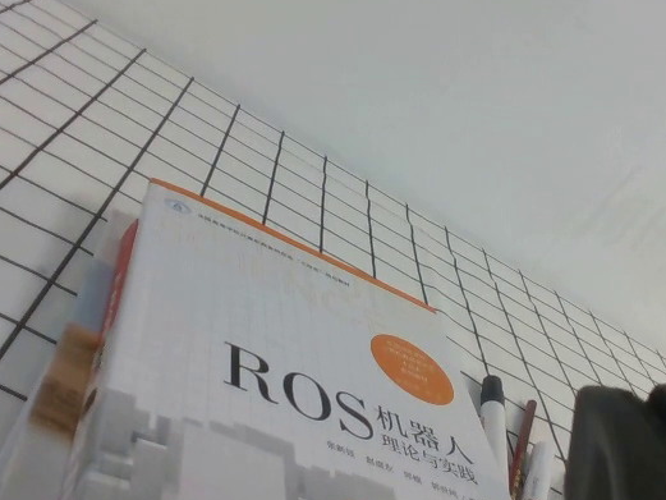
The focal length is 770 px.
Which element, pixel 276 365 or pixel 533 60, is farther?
pixel 533 60

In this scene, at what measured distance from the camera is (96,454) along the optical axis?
0.23 meters

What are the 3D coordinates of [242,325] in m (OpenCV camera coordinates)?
(-0.040, 0.033, 0.341)

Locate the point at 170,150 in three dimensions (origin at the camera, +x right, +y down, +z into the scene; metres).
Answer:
(-0.120, -0.073, 0.577)

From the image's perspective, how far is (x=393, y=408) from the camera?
0.35 meters

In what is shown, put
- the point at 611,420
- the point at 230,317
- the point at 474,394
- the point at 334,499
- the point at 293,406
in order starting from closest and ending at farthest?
the point at 611,420
the point at 334,499
the point at 293,406
the point at 230,317
the point at 474,394

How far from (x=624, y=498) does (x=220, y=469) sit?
194 mm

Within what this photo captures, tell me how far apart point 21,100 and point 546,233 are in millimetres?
523

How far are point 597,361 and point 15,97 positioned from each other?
530mm

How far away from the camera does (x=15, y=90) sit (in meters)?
0.52

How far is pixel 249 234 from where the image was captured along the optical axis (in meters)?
0.42

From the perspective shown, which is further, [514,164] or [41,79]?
[514,164]

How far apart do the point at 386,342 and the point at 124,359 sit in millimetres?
163

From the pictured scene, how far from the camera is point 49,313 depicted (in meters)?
0.35

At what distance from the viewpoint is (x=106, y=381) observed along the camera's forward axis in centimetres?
26.6

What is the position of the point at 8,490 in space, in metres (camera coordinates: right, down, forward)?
(-0.106, 0.079, 0.254)

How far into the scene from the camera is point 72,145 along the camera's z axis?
1.641 ft

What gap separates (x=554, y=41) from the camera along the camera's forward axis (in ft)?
2.33

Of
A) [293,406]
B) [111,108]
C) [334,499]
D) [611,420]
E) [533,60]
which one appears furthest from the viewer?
[533,60]

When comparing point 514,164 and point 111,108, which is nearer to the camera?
point 111,108

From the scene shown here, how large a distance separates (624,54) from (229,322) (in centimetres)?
53.0

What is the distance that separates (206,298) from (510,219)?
51.8cm

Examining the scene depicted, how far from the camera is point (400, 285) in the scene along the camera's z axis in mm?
606
